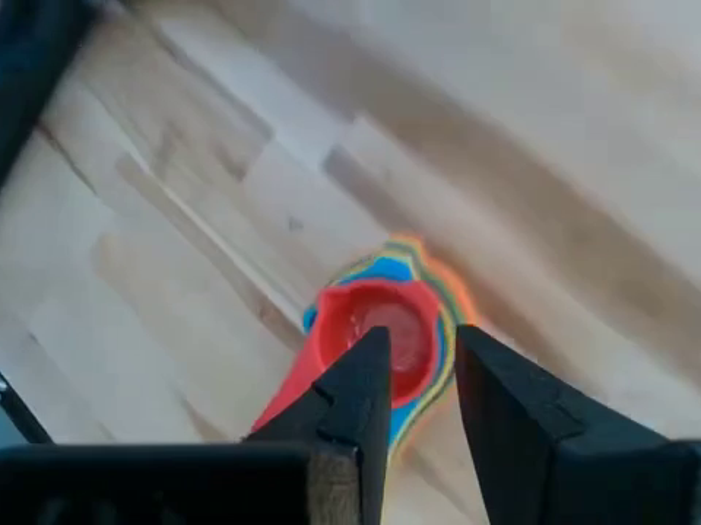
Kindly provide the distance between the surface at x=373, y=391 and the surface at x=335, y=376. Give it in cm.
I'd say 0.8 centimeters.
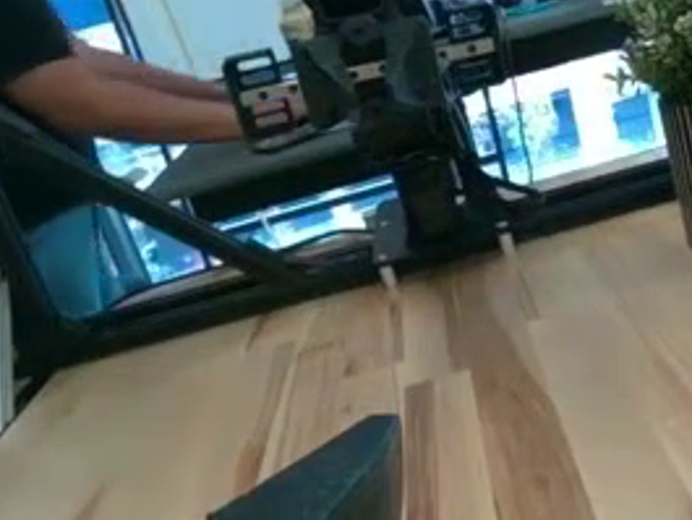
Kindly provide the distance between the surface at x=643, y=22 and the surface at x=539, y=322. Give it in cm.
I'd say 21.5 centimeters.
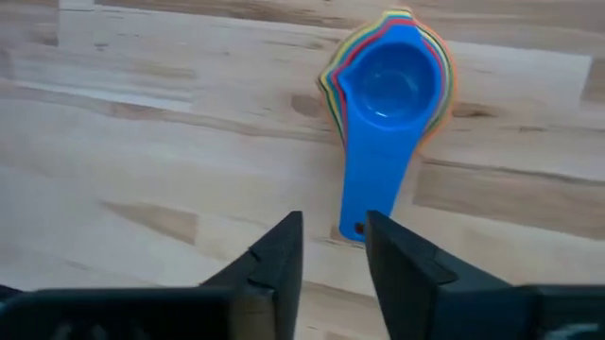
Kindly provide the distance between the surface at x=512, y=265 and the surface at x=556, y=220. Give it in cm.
I'd say 4.8 centimeters.
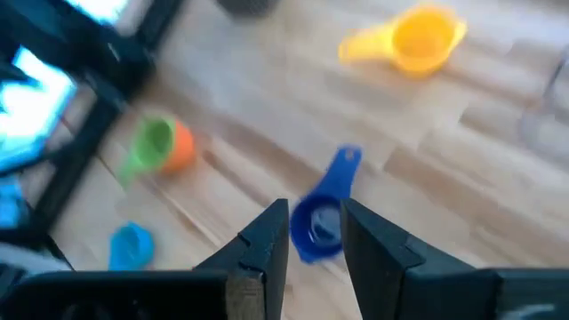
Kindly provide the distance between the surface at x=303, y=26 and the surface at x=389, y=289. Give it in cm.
I'd say 44.1 centimeters.
